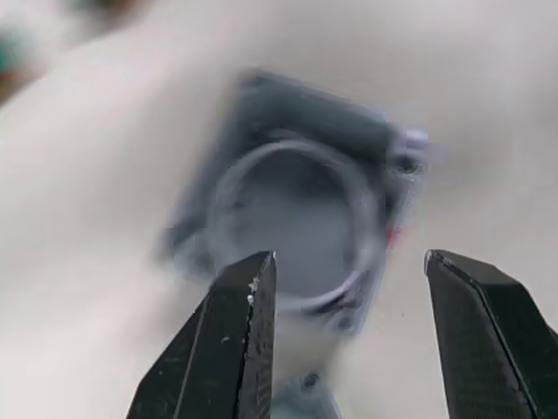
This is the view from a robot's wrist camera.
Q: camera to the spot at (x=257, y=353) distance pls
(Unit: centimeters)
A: ~7.2 cm
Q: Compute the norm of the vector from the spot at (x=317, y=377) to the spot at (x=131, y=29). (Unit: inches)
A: ~6.7 in
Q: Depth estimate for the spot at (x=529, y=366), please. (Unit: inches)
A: ~2.4 in
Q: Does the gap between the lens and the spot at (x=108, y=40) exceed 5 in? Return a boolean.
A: True
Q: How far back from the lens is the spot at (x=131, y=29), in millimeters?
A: ~240 mm
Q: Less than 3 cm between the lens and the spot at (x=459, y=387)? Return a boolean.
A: False
